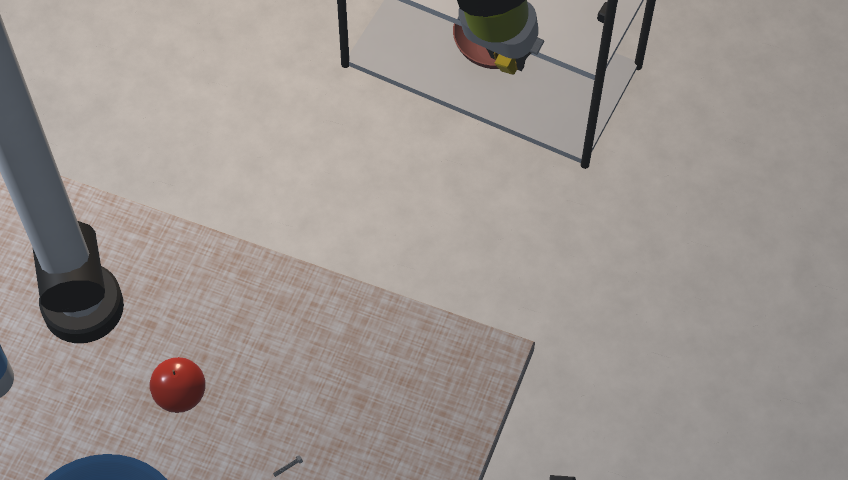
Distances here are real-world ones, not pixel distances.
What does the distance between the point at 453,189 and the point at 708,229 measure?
0.501 metres

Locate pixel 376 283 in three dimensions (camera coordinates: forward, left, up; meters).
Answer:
(3.145, 0.090, -0.083)

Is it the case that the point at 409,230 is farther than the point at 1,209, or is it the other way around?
the point at 409,230

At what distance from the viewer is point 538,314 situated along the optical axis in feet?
10.216

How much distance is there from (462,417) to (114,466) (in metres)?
0.431

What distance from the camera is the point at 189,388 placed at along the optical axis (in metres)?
2.023

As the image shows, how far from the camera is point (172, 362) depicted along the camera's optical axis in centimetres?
203.6

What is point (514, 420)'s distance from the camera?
3.006 m

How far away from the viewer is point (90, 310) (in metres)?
2.091

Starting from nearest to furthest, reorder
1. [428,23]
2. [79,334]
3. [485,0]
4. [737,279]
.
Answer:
[485,0]
[79,334]
[737,279]
[428,23]

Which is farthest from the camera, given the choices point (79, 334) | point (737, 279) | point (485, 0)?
point (737, 279)

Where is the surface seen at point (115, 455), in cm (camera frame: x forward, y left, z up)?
(202.1, 37.7, -26.3)

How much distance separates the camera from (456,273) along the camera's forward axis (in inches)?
124.26

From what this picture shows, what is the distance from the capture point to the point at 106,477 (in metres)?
2.013

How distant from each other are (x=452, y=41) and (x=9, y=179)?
1711 millimetres

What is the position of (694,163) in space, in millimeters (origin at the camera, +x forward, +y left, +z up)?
(3282, -536, 152)

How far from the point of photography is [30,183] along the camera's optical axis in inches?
71.46

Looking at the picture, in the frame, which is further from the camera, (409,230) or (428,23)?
(428,23)

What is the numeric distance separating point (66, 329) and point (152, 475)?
224mm

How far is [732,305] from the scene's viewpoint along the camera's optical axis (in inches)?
123.05

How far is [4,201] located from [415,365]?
602 millimetres

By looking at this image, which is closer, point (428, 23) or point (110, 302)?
point (110, 302)

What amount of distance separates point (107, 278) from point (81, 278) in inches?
5.03
